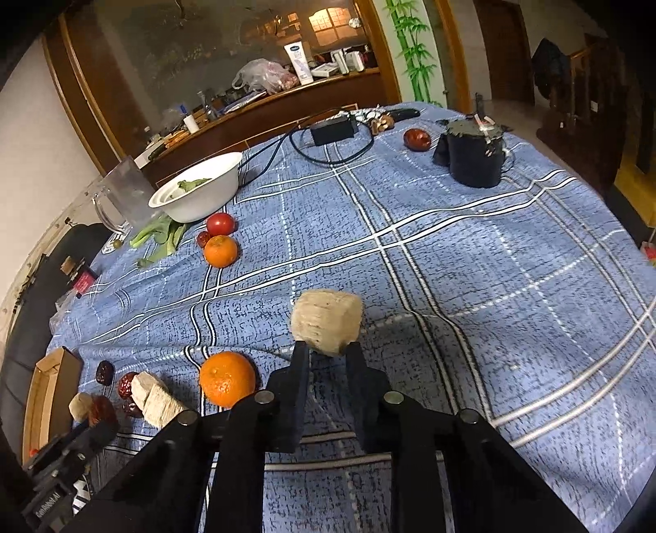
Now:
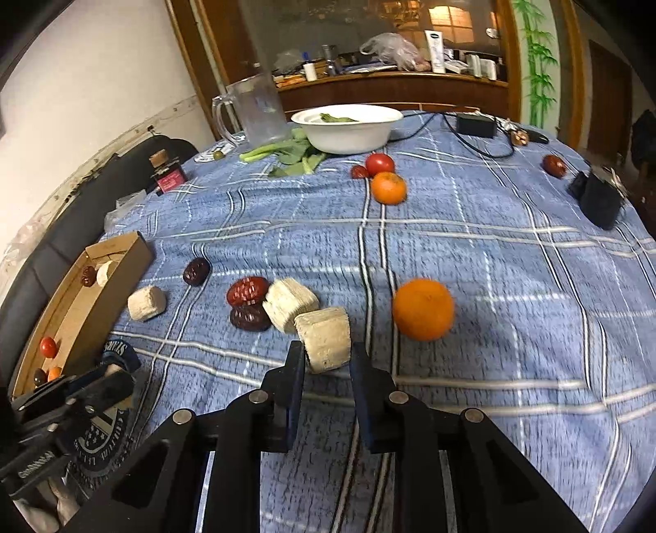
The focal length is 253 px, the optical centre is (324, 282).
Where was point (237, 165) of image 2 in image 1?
[129, 253]
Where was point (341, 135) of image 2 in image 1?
[190, 204]
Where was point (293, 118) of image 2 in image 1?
[150, 201]
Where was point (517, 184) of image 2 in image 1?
[366, 182]
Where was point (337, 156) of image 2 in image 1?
[195, 222]
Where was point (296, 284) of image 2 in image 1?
[146, 376]
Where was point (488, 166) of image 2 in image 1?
[336, 174]
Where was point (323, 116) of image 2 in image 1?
[180, 184]
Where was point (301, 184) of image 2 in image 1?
[160, 270]
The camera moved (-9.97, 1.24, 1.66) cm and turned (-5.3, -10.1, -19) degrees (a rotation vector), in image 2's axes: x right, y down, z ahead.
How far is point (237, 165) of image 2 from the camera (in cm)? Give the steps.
Match in image 1: (129, 253)
Lens distortion: too large to triangulate
Depth by eye ≈ 39.1 cm
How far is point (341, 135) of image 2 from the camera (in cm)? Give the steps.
Match in image 1: (190, 204)
Lens distortion: too large to triangulate
Depth by eye ≈ 27.0 cm
